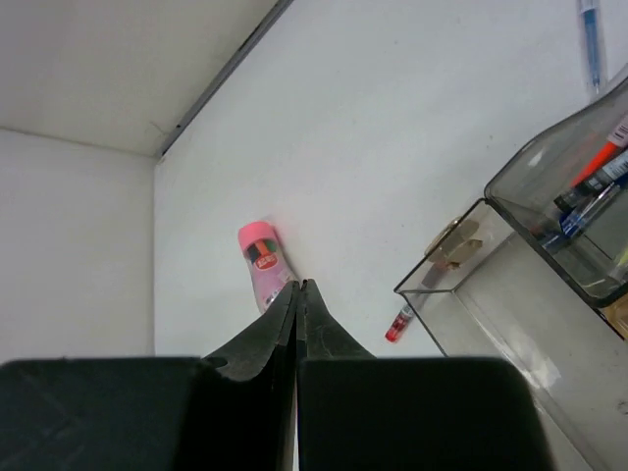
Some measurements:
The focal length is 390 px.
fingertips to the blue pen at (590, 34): 0.232 m
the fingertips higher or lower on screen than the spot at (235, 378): higher
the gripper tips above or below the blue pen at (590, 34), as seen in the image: below
